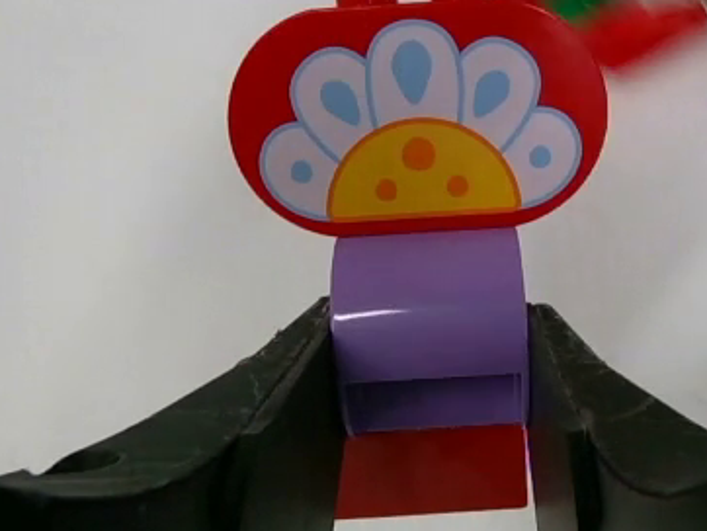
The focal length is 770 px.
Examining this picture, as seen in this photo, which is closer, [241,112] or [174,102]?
[241,112]

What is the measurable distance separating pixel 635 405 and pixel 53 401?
0.390 meters

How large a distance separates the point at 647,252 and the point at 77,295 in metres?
0.278

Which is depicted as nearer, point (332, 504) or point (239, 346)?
point (332, 504)

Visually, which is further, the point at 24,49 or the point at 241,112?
the point at 24,49

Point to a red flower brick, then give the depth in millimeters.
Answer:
(416,125), 126 millimeters

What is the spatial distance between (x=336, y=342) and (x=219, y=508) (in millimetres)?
56

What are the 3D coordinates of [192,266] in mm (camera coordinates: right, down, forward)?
(-71, 0, 360)

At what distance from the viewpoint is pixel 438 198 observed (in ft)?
0.430

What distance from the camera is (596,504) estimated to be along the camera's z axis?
0.061 m

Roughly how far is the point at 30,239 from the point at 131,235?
67 mm

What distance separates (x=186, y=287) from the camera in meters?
0.364

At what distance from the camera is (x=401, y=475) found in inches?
5.63

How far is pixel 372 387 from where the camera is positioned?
0.444ft

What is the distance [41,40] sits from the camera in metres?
0.375

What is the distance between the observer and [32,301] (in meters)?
0.416

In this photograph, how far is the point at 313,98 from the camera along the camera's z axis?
126 mm

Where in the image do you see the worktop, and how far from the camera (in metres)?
[69, 47], 0.368 metres

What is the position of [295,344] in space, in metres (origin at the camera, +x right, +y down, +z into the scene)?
(-0.008, 0.012, 0.120)
